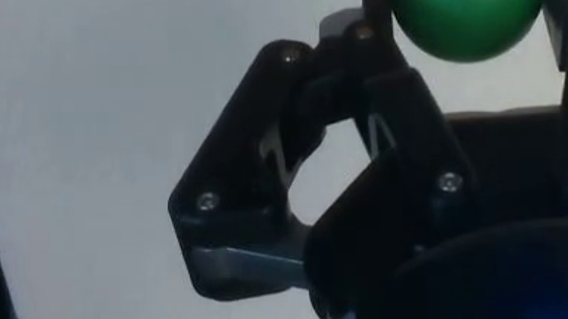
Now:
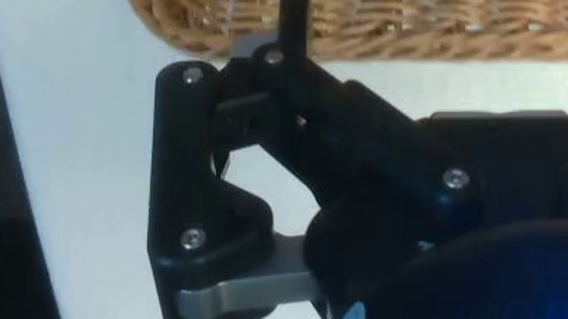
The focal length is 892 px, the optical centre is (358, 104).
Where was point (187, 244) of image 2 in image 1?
moved
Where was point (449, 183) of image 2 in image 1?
moved
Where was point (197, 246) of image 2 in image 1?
moved
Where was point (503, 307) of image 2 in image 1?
on the gripper
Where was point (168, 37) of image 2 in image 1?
out of view
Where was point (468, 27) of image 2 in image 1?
out of view
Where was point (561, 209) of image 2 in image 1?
on the gripper
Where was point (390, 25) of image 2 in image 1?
out of view
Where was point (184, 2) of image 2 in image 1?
out of view
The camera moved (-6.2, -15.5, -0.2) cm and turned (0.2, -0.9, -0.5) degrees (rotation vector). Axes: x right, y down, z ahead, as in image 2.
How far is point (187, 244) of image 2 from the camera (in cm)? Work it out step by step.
Same point in image 1: it moved, so can't triangulate
Depth ~ 14.6 cm
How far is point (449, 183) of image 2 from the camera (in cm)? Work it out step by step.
Same point in image 1: it moved, so can't triangulate
Depth ~ 13.6 cm
